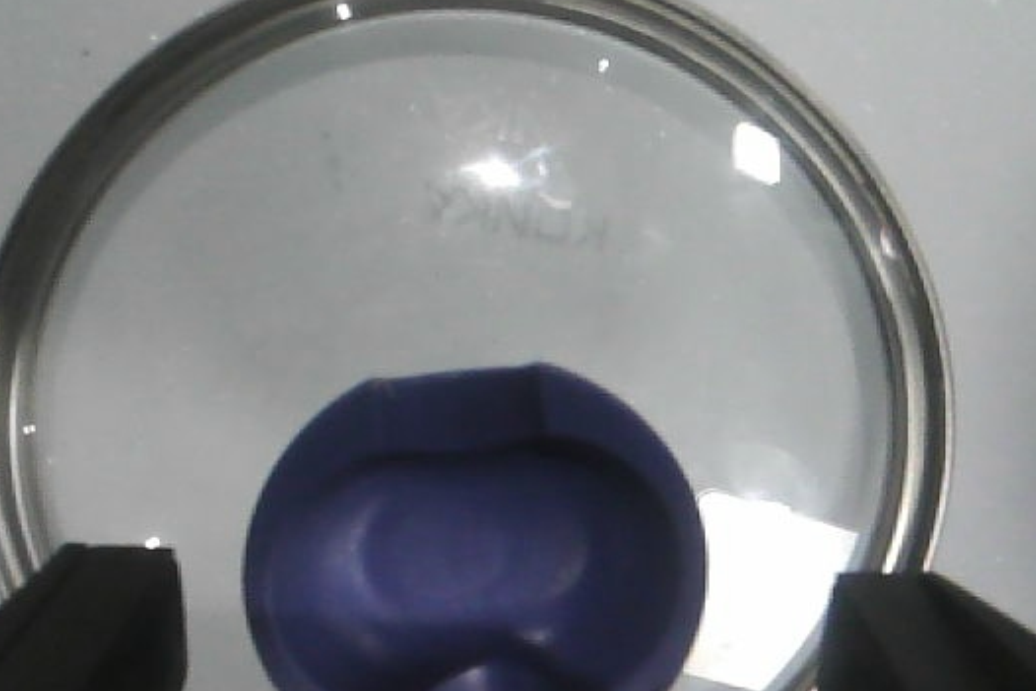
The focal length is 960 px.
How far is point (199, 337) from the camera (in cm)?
17.5
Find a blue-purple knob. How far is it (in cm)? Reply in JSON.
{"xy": [469, 565], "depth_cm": 13.3}
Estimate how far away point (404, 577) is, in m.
0.132
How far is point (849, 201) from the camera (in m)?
0.173
